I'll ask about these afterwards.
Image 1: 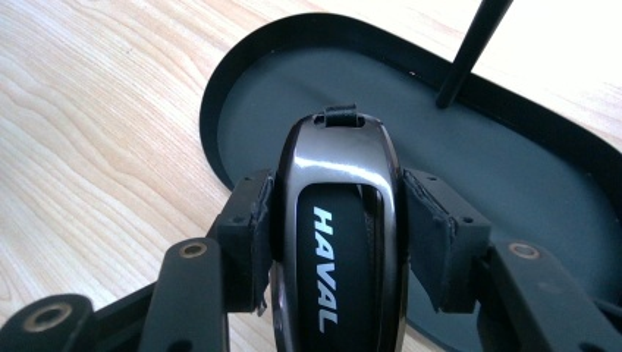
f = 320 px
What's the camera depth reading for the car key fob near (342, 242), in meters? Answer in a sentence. The camera is 0.085 meters from the car key fob near (342, 242).
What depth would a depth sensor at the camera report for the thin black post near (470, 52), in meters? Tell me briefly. Approximately 0.170 meters.
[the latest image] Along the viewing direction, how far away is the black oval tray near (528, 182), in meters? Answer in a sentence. It's about 0.210 meters away.
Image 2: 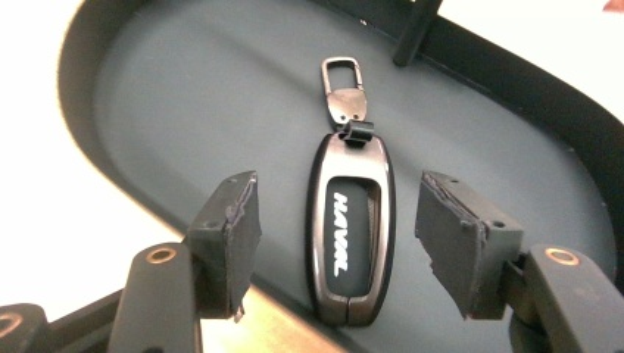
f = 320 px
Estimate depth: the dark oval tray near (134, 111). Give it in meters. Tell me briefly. Approximately 0.176 meters.
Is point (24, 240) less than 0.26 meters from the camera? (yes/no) yes
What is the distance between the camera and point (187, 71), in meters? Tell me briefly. Somewhere near 0.183 meters.
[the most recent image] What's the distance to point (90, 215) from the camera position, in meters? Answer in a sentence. Point (90, 215) sits about 0.161 meters away.
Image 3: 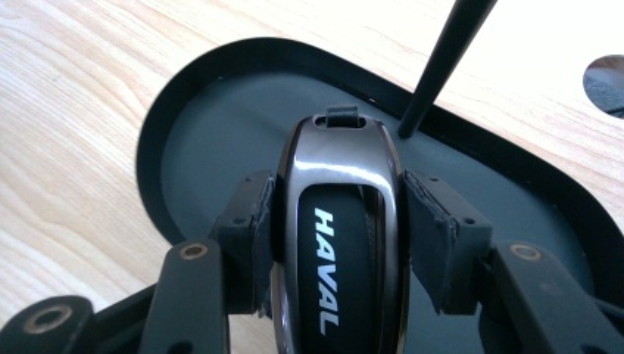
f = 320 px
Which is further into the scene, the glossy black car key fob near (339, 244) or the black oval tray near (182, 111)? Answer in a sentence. The black oval tray is further.
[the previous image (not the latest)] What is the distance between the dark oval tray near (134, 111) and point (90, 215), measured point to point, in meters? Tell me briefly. Looks like 0.060 meters.
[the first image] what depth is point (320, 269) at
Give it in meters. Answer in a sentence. The camera is 0.084 meters from point (320, 269).
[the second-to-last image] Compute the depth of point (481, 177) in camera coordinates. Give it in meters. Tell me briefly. Roughly 0.166 meters from the viewpoint.
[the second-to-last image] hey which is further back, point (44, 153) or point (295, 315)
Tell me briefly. Point (44, 153), by depth.
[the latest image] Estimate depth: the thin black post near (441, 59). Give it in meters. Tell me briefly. Depth: 0.132 meters.
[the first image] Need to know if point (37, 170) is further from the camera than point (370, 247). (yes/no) yes
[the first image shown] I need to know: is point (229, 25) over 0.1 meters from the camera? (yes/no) yes
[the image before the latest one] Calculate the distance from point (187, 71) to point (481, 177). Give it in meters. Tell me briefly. Around 0.172 meters.
